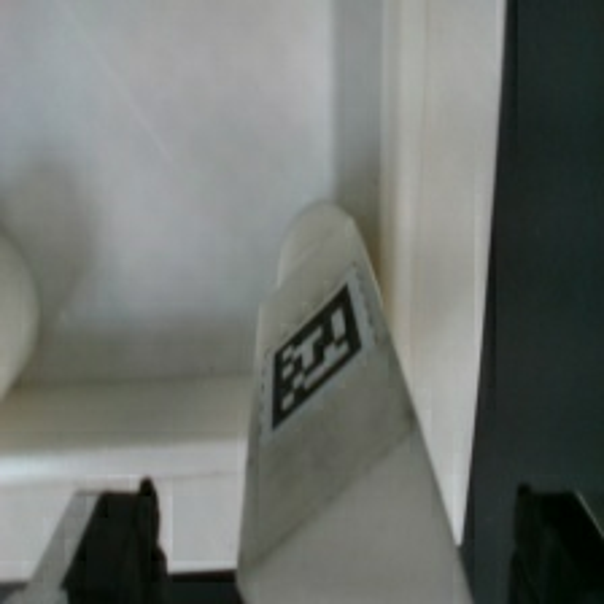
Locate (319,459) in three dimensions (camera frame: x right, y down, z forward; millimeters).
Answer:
(2, 15, 70)

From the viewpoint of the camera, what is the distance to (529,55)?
14.1 centimetres

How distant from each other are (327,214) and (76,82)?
0.083 m

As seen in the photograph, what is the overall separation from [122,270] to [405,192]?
0.096 metres

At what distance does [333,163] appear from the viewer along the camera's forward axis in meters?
0.143

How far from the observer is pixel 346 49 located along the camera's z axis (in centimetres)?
13.5

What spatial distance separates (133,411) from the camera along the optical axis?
142 millimetres

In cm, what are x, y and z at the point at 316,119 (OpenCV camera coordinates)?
(0.3, -3.3, 14.0)

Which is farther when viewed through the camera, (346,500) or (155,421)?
(155,421)

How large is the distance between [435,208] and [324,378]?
0.054 m

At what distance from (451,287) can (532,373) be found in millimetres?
62

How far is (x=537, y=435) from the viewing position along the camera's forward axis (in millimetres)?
170

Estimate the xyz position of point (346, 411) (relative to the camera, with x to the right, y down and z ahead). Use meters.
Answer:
(0.007, 0.011, 0.074)

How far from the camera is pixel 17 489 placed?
0.131m

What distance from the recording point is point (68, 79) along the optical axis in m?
0.134

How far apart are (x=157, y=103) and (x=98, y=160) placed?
2.3cm

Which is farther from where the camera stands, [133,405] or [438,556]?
[133,405]

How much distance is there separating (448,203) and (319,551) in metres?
0.078

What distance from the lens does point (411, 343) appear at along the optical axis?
131 mm

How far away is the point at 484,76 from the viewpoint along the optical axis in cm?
11.4

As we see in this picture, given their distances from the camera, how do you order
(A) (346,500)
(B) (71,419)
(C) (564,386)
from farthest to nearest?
1. (C) (564,386)
2. (B) (71,419)
3. (A) (346,500)

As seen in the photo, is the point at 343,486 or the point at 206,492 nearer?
the point at 343,486

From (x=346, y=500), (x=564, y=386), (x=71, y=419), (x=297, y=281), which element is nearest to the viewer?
(x=346, y=500)
